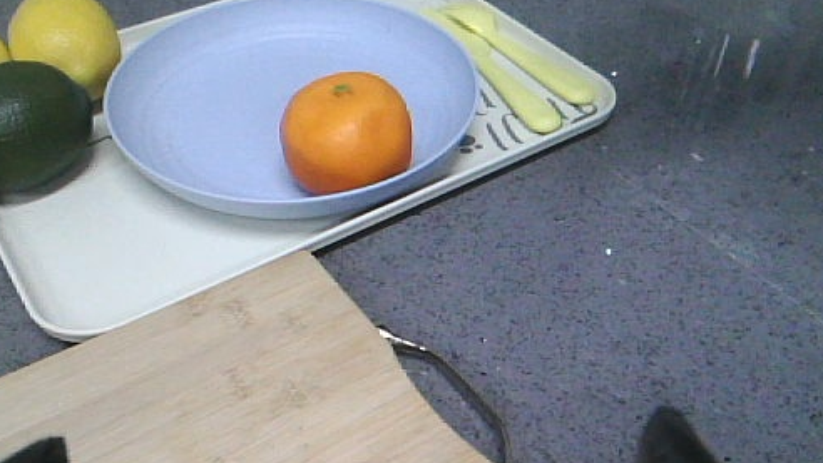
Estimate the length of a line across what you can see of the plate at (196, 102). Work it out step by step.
Real size ≈ 21.8 cm
Opposite edges: (106, 106), (475, 106)
Apparent size = 475 - 106 = 369 px
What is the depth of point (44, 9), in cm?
49.8
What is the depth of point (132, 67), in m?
0.514
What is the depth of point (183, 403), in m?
0.361
